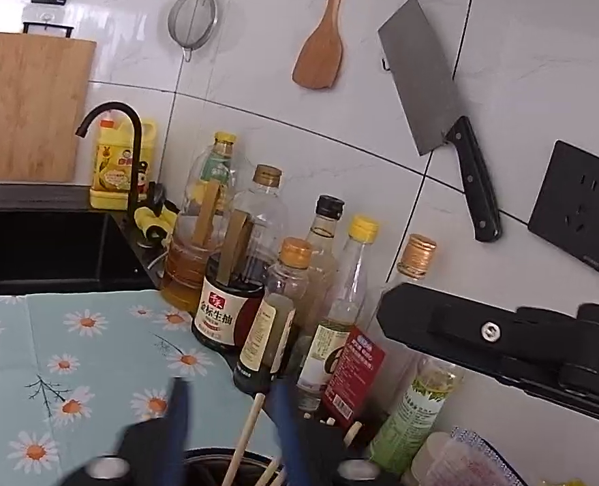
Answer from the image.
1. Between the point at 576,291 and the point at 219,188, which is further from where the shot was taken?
The point at 219,188 is the more distant one.
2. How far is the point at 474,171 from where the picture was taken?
38.5 cm from the camera.
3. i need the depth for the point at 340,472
Around 8.1 cm.
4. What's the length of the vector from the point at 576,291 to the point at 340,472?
That's roughly 33.7 cm.
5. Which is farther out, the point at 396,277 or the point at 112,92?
The point at 112,92, I'd say.
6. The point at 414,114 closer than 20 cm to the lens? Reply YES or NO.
NO
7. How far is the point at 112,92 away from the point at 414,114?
Roughly 79.3 cm in a straight line.
